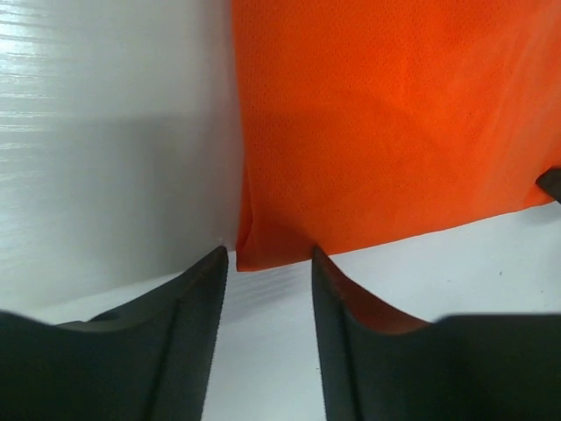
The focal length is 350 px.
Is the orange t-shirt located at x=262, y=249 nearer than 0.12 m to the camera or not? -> No.
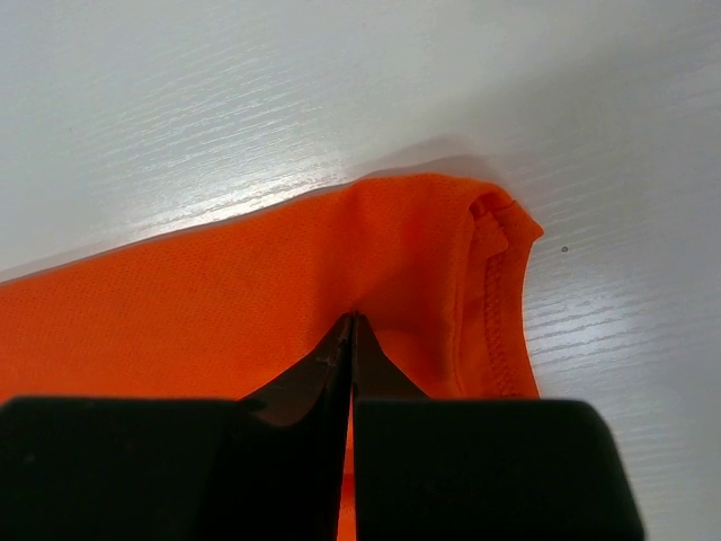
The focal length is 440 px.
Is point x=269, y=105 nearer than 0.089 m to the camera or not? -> No.
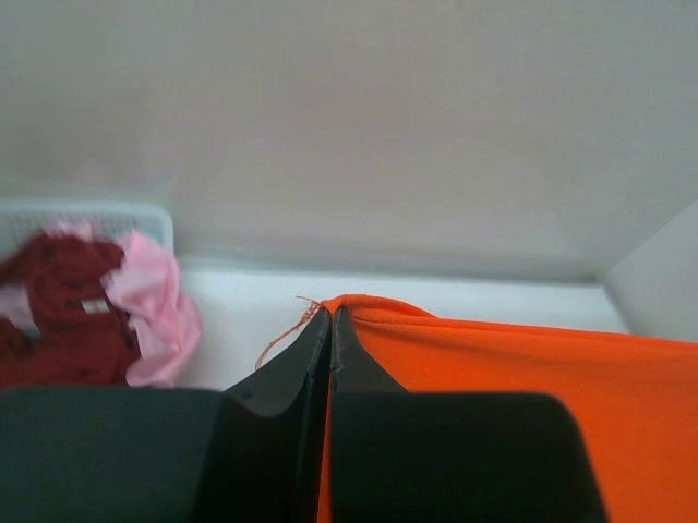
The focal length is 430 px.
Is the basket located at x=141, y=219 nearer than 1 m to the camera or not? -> Yes.
